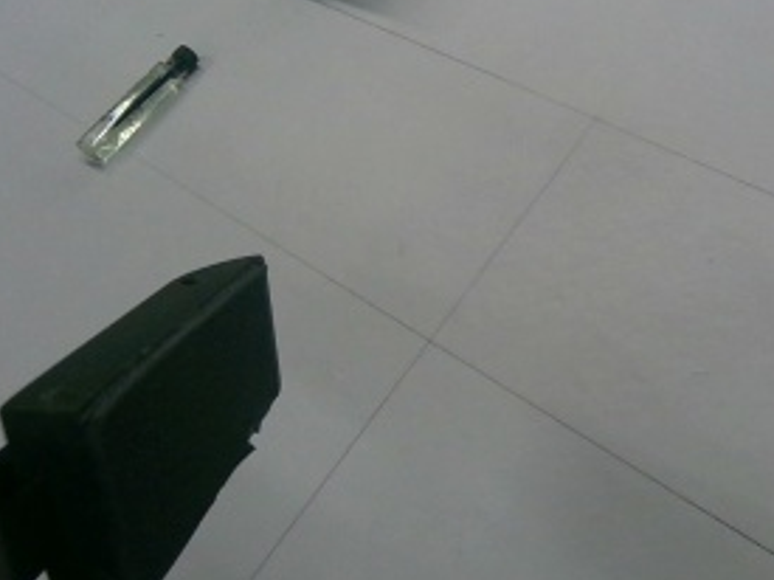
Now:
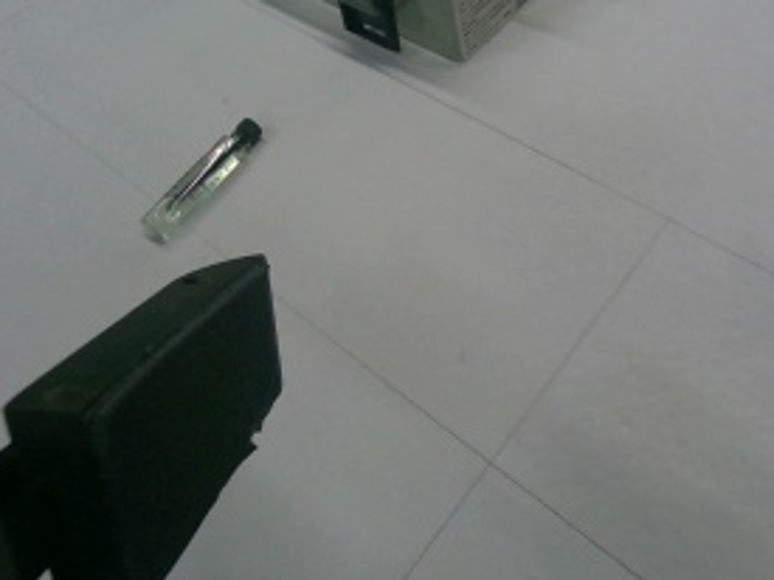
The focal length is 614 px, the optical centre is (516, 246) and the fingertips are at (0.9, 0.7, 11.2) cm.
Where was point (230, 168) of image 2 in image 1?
[167, 94]
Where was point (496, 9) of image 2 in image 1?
out of view
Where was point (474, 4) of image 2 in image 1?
out of view
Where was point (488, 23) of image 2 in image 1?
out of view
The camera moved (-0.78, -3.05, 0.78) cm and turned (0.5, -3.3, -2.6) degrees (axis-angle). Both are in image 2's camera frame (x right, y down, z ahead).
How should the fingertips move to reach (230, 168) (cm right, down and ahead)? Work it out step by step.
Match in image 1: (167, 94)
Lens distortion: small
Without the rotation = (167, 94) rotated by (-0.5, 3.3, 2.6) degrees = (220, 90)
Parallax in y = 90 - 168 = -78 px
Pixels from centre = 90 - 246 = -156 px
Depth = (focal length × move down - pixels from centre × move ahead) / parallax = (614 × (-3.05) - (-156) × 0.78) / (-78) = (-1872.7 - (-121.68)) / (-78) = -1751.02 / (-78) = 22.4 cm
Right of the camera = (x - centre x) × depth / focal length = (230 - 516) × 22.4 / 614 = -10.4 cm
Down from the camera = (y - centre y) × depth / focal length = (168 - 246) × 22.4 / 614 = -2.8 cm
From the fingertips = (right, down, depth) - fingertips = (-10.4, -2.8, 22.4) - (0.9, 0.7, 11.2) = (-11.3, -3.5, 11.2) cm
Between the fingers? no
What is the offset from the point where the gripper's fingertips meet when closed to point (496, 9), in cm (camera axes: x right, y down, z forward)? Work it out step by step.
Match in image 1: out of view, so can't triangulate
Estimated depth ≈ 23.7 cm
Right of the camera = (x - centre x) × depth / focal length = (496 - 516) × 23.7 / 614 = -0.8 cm
Down from the camera = (y - centre y) × depth / focal length = (9 - 246) × 23.7 / 614 = -9.1 cm
From the fingertips = (right, down, depth) - fingertips = (-0.8, -9.1, 23.7) - (0.9, 0.7, 11.2) = (-1.7, -9.8, 12.5) cm
Between the fingers? no
